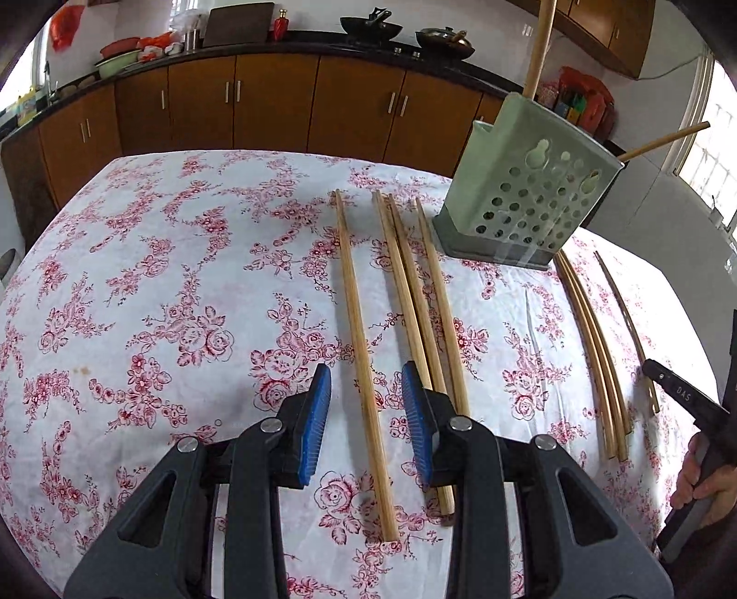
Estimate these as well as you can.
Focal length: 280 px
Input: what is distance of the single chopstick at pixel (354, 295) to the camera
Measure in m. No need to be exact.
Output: 0.17 m
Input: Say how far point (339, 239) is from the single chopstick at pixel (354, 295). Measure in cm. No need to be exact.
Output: 6 cm
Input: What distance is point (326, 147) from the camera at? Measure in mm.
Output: 1205 mm
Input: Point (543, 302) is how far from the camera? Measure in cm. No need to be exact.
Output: 22 cm
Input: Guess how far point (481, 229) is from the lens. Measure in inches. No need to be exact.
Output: 8 in
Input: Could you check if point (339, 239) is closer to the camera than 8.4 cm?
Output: no
